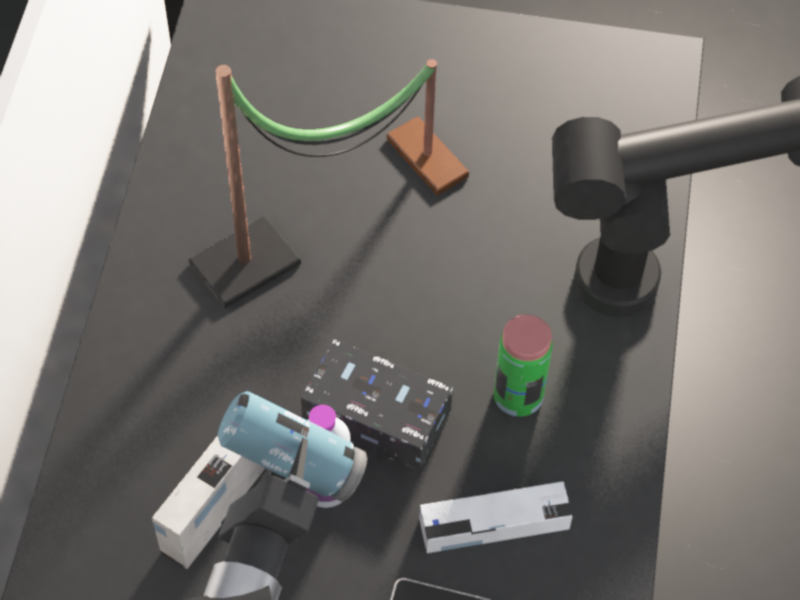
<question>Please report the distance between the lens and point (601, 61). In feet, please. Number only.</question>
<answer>8.0</answer>
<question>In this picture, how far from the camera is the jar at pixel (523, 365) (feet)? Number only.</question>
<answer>6.6</answer>
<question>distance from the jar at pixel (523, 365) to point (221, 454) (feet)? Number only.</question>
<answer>1.2</answer>
